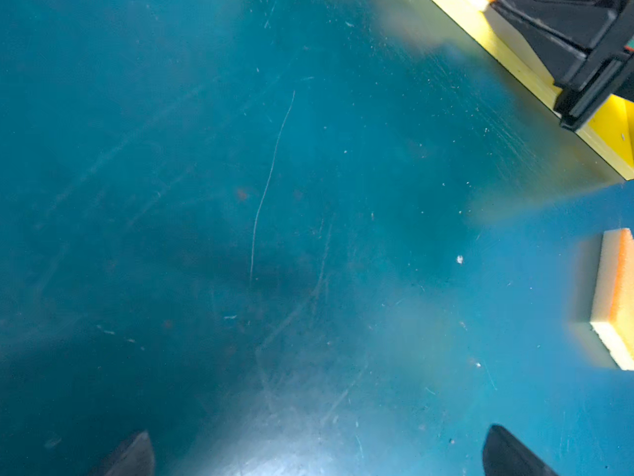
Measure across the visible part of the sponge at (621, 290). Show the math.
Real size ≈ 12.6 cm
Opposite edges: (619, 366), (624, 228)
Size in pixels = √((624 - 619)² + (366 - 228)²) = 138 px
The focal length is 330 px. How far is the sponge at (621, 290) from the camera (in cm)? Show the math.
Distance = focal length · real size / size in pixels = 330 · 12.6 / 138 = 30.1 cm
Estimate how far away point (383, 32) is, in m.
0.21
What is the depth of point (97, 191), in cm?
11.1
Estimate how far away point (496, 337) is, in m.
0.22
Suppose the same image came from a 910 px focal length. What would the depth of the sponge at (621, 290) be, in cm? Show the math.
Distance = focal length · real size / size in pixels = 910 · 12.6 / 138 = 83.1 cm
